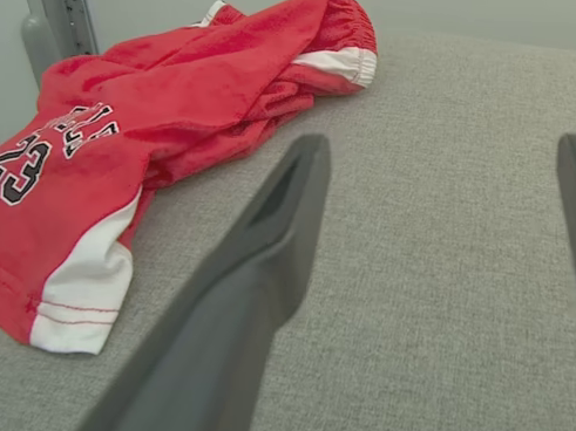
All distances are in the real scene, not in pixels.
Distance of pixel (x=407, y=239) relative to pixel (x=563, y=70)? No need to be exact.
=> ~23 centimeters
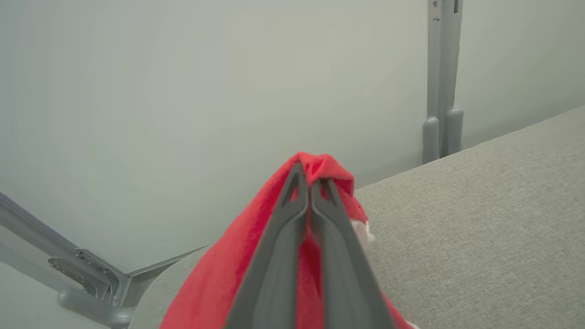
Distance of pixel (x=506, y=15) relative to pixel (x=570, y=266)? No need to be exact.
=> ~51 centimeters
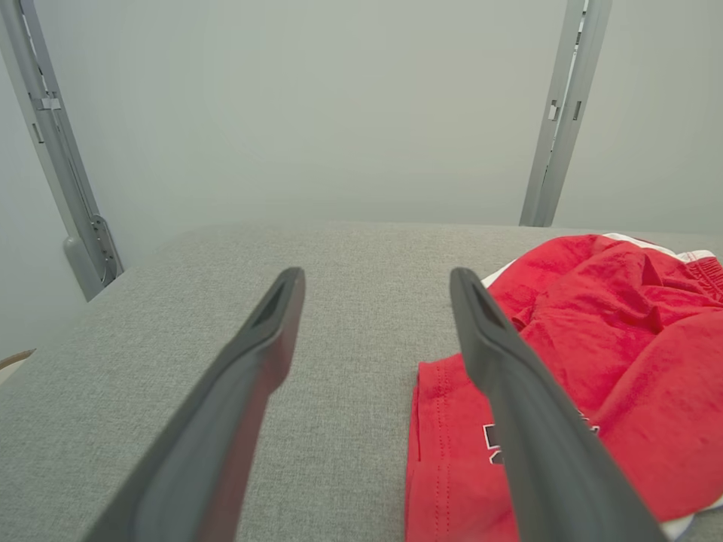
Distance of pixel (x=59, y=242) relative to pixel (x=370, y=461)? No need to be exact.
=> ~77 centimeters
